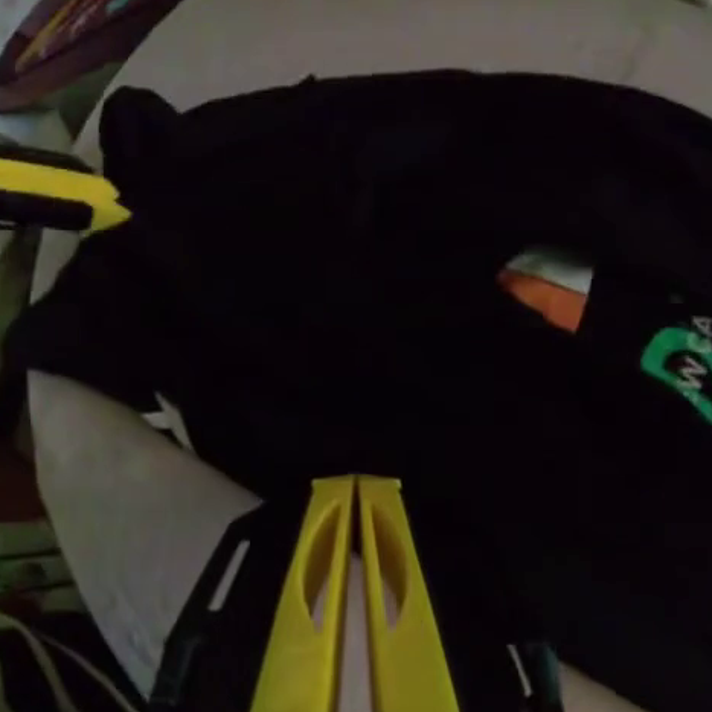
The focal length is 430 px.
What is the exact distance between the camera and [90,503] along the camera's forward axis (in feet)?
0.93

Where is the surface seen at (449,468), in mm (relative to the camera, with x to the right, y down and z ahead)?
(43, 50, 188)

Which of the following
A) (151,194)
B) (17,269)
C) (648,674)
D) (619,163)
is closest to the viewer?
(648,674)

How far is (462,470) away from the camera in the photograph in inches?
7.34

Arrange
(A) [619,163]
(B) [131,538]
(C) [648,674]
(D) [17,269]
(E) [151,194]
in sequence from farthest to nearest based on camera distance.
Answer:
(D) [17,269] > (E) [151,194] > (B) [131,538] > (A) [619,163] > (C) [648,674]

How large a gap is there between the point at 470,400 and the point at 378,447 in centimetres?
4.8

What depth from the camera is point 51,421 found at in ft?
1.09

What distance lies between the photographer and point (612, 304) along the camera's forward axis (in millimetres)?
186

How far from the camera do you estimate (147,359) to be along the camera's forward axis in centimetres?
27.1

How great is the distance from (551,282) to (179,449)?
233 millimetres

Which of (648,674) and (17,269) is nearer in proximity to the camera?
(648,674)

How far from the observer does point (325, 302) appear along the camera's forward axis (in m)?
0.23

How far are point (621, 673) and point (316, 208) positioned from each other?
0.29 metres

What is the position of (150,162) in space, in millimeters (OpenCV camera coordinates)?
(-174, -180, 347)

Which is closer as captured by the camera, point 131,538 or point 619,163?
point 619,163

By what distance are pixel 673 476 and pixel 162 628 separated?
319 millimetres

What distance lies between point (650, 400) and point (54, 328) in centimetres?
42.1

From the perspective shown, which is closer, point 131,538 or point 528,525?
point 528,525

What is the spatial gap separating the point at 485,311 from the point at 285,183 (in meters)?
0.16

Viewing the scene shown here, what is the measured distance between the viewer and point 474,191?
0.725 feet

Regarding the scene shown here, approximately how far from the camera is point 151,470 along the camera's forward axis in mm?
258

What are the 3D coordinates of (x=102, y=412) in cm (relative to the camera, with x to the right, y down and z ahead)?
(-19.4, 3.3, 29.6)

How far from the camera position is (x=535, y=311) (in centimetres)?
19.7
